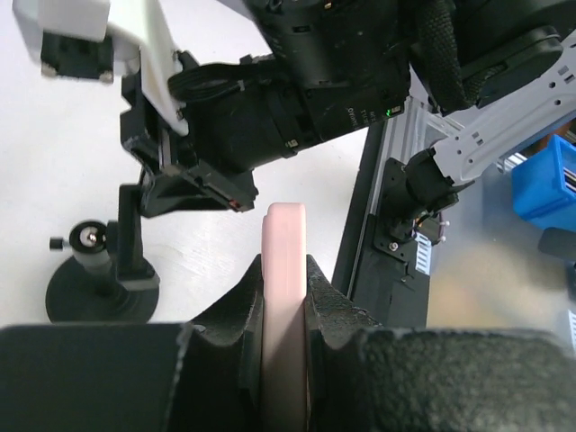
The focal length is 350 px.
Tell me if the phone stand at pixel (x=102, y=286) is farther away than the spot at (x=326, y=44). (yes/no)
yes
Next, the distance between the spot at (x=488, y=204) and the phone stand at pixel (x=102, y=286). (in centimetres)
71.9
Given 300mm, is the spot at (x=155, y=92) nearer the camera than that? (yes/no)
yes
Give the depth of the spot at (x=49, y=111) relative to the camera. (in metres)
0.451
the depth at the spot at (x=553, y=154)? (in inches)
27.9
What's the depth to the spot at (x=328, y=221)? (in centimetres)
55.4
